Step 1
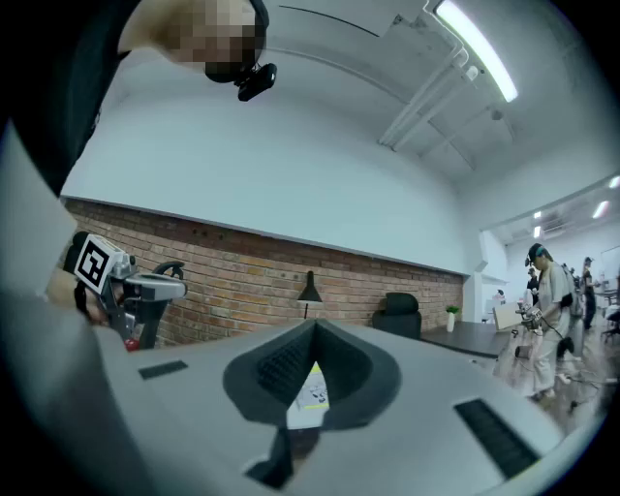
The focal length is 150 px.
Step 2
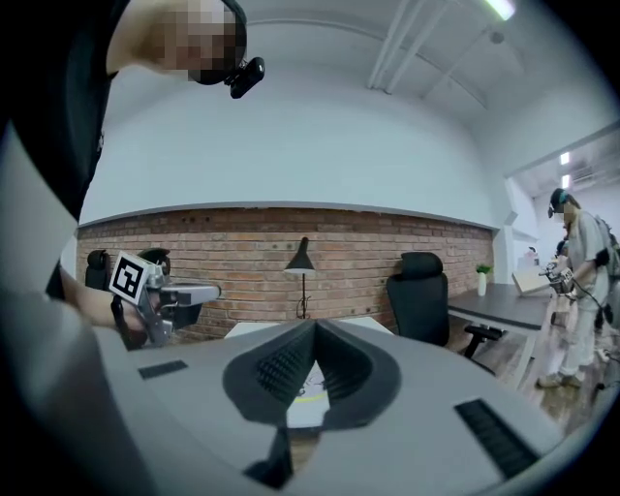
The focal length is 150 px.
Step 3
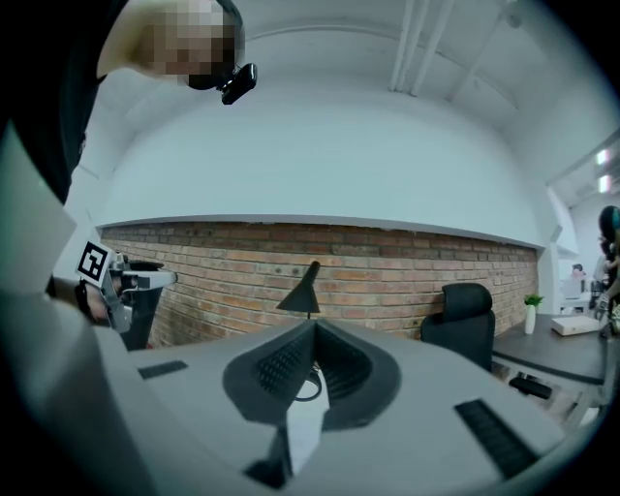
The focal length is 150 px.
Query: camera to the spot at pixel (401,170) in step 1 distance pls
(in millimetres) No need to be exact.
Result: ~1419 mm.
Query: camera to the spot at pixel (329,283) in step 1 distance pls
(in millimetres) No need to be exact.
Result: ~1038 mm.
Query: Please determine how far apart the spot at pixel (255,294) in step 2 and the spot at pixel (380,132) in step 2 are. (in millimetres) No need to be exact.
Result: ~1457 mm.
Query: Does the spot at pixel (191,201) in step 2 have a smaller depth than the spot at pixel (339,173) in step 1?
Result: Yep.
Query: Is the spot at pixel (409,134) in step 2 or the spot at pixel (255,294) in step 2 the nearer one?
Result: The spot at pixel (255,294) in step 2.
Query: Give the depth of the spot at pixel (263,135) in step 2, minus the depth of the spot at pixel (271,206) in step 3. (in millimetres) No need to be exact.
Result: 155 mm.
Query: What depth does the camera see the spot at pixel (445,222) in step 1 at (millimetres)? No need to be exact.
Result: ~1526 mm.
